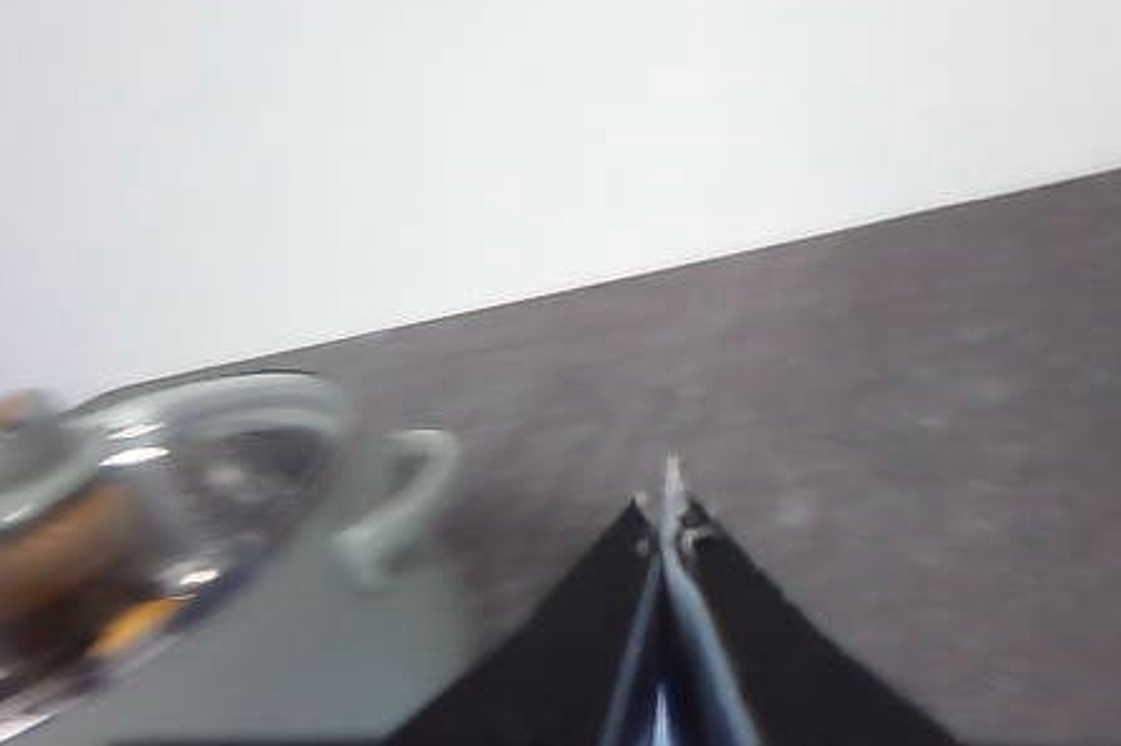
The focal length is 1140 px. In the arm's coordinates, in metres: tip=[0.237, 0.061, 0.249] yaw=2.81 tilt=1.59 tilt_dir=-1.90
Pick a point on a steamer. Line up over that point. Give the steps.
Steamer: pixel (115, 587)
Where the gripper would land: below the picture
Offset right in the picture: about -0.280 m
Offset up in the picture: about 0.295 m
Picture right, in the arm's axes = (cos(yaw), sin(yaw)) = (cos(2.81), sin(2.81)) = (-0.946, 0.326)
Picture up, in the arm's axes = (-sin(yaw), cos(yaw)) = (-0.326, -0.946)
Move = offset right * picture right + offset up * picture up = -0.280 * (-0.946, 0.326) + 0.295 * (-0.326, -0.946) = (0.169, -0.370) m
Goal = tip + move = (0.237, 0.061) + (0.169, -0.370) = (0.406, -0.309) m
Length of the move = sqrt(0.169^2 + (-0.370)^2) = 0.407 m
Already lined up (within 0.02 m)? 0.407 >= 0.02, so no
